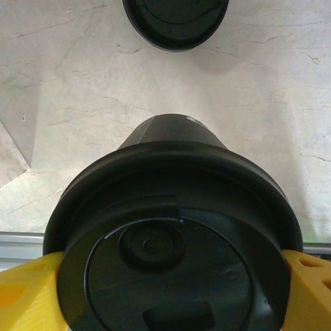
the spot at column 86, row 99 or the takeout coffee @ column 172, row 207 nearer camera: takeout coffee @ column 172, row 207
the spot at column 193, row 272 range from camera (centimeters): 7.6
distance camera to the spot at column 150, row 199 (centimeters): 6.9
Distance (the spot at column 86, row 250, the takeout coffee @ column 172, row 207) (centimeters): 2.7
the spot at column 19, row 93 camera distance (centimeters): 31.7
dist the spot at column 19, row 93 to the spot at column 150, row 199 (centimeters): 31.3
